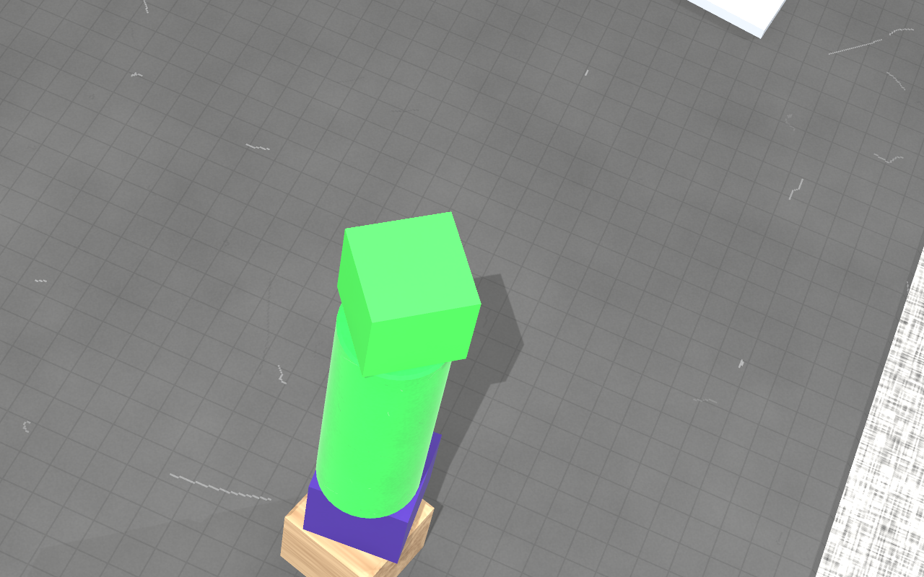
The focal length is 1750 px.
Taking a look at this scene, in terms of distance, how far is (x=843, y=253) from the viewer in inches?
24.29

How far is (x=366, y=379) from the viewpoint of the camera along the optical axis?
41.1 cm

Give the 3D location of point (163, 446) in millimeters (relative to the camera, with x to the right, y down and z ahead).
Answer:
(-93, 49, 544)

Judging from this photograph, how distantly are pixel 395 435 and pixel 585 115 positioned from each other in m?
0.232

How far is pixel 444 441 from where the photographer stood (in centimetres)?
55.8

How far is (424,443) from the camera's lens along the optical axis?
0.448m

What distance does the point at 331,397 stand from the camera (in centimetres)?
43.5

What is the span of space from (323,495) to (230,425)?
0.081m

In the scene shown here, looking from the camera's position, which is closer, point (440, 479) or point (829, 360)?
point (440, 479)

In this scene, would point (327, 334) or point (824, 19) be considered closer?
point (327, 334)

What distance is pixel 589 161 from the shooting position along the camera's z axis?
623 millimetres

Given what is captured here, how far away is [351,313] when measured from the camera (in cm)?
40.6

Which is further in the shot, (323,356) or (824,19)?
(824,19)

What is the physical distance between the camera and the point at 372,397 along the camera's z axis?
41.6cm

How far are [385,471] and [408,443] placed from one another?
1.5cm

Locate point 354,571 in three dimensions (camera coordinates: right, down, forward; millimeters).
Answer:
(-31, 81, 499)

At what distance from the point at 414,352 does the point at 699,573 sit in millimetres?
182
